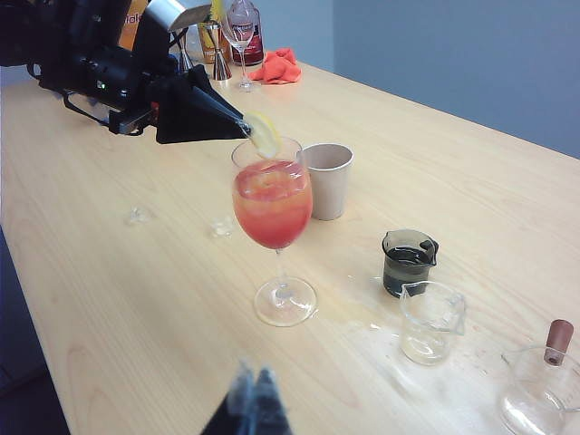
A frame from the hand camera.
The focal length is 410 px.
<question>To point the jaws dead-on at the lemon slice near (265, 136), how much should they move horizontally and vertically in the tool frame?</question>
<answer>left 1.0 in, then down 2.2 in</answer>
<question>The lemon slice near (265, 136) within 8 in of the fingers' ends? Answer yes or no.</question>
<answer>no</answer>
